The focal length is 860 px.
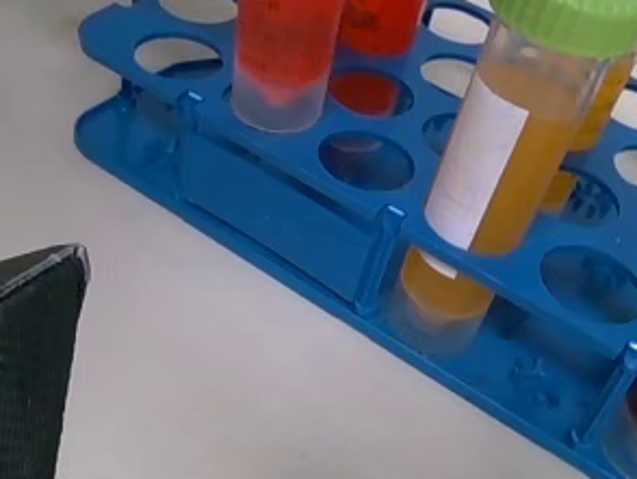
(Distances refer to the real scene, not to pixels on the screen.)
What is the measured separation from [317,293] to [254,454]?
0.184 ft

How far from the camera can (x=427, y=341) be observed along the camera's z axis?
0.247 m

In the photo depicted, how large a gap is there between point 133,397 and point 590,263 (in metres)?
0.129

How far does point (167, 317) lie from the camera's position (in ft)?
0.812

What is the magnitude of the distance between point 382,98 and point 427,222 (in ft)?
0.207

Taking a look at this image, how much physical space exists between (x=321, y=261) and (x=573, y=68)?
0.095 metres

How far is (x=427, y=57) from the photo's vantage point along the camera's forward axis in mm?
292

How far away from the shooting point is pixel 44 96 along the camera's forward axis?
30.7cm

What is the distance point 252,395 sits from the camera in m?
0.234

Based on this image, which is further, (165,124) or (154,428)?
(165,124)

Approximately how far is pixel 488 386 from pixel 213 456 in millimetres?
80

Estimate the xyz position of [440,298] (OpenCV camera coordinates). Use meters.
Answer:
(0.034, 0.016, 0.236)

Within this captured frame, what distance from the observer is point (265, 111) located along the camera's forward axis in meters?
0.243

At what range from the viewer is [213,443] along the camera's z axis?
0.220 meters

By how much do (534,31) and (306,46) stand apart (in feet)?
0.218

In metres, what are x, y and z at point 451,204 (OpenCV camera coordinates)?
(0.034, -0.009, 0.219)

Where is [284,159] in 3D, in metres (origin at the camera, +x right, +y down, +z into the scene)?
(-0.009, -0.022, 0.239)

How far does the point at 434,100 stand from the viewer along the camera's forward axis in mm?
275

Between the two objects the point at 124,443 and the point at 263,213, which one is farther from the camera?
the point at 263,213

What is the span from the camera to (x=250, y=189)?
0.252 meters
